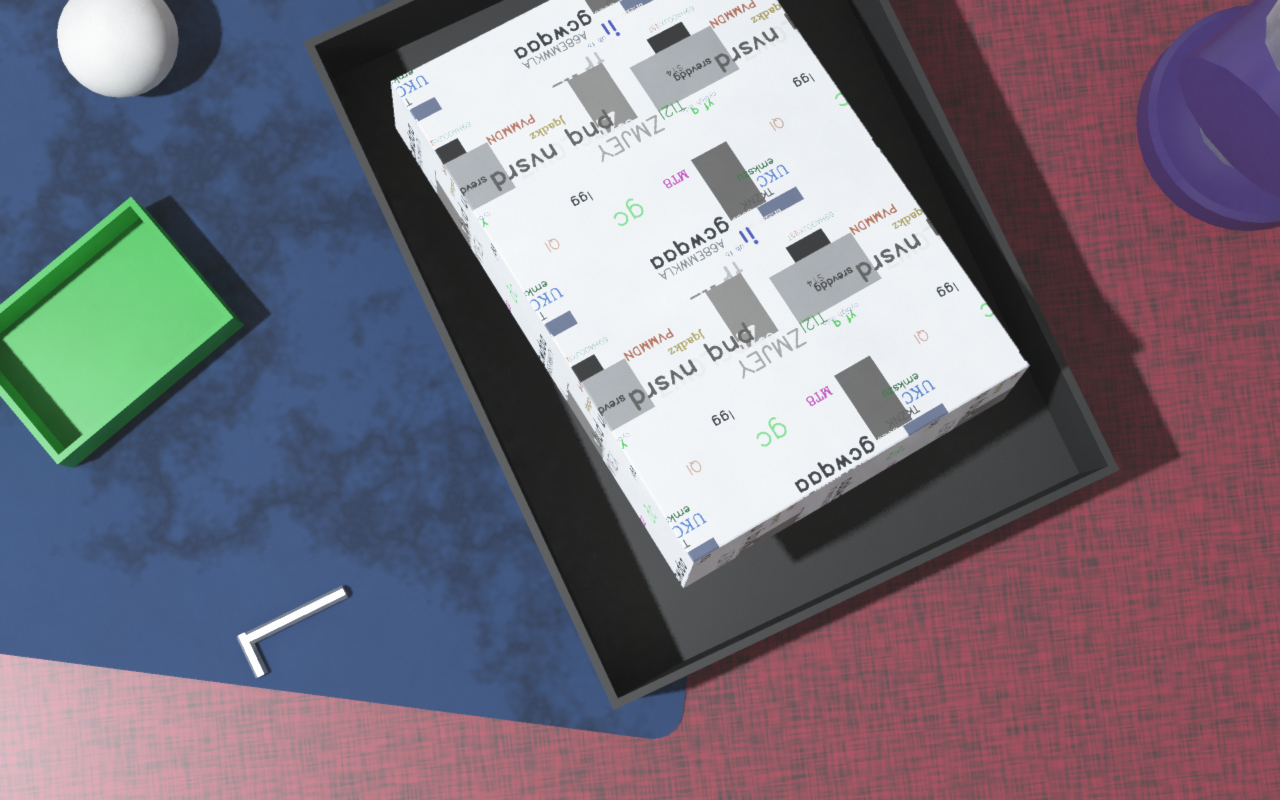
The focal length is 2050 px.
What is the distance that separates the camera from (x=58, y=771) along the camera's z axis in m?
1.162

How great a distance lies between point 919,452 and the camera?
3.859 feet

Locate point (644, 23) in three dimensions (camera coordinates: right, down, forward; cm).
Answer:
(0.2, -20.1, 109.7)

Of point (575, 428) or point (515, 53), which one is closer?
point (515, 53)

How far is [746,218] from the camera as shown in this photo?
3.497 ft

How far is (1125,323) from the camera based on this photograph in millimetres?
1188

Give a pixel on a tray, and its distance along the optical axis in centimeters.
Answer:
(105,333), 118.1 centimeters

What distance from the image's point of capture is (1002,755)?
116.5 centimetres

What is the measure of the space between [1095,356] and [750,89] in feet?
0.872

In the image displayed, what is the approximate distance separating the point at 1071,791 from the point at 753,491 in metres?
0.294

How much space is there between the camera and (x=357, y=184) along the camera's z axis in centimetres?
119.2

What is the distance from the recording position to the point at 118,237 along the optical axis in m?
1.186

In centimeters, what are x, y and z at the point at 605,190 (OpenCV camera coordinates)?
(-1.8, -10.9, 106.5)

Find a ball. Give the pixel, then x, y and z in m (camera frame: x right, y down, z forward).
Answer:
[118, 44], at (-0.288, -0.196, 1.135)

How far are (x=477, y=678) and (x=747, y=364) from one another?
0.261 metres

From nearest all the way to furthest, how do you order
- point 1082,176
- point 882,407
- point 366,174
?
point 882,407 → point 366,174 → point 1082,176

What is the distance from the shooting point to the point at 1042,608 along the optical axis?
3.847 ft

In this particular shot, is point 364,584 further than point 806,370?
Yes

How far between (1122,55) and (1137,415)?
21.1 centimetres
